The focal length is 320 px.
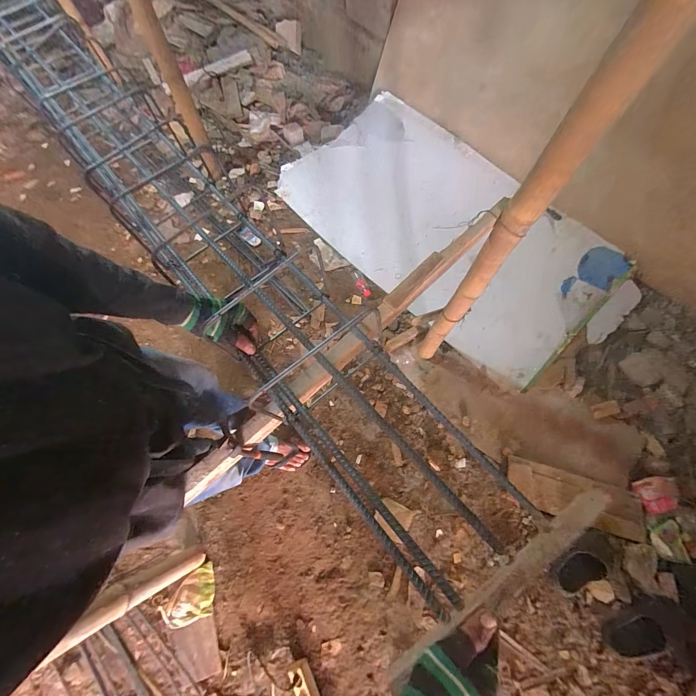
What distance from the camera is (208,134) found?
2.045m

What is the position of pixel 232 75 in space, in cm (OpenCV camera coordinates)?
(-73.4, -173.7, 205.0)

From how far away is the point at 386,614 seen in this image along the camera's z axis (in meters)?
1.044

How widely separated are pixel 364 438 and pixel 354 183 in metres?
1.404

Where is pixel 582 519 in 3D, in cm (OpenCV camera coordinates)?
(84.0, 61.4, 115.3)

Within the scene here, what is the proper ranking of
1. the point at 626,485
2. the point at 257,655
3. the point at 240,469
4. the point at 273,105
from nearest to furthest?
the point at 240,469 → the point at 257,655 → the point at 626,485 → the point at 273,105

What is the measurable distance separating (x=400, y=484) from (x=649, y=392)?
1.140 meters

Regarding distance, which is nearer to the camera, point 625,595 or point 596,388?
point 625,595

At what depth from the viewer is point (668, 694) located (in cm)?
96.0

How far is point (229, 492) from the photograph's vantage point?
1176 mm

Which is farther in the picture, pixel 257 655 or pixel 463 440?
pixel 463 440

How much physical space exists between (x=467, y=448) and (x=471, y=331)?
513mm

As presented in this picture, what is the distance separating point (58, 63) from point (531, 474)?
219.5 centimetres

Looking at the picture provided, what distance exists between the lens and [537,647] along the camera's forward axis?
3.289ft

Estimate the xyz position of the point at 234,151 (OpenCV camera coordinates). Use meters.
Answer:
(-0.699, -1.210, 1.984)

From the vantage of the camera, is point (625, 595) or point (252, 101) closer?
point (625, 595)

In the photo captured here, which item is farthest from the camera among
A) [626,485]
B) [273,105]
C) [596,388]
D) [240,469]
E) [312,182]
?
[273,105]

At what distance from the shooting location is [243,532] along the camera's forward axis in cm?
113.0

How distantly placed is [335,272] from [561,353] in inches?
43.09

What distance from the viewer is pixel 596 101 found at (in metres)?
0.425

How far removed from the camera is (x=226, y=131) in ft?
6.631

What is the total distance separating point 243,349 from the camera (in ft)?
1.891

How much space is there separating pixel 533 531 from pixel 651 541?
1.430 ft
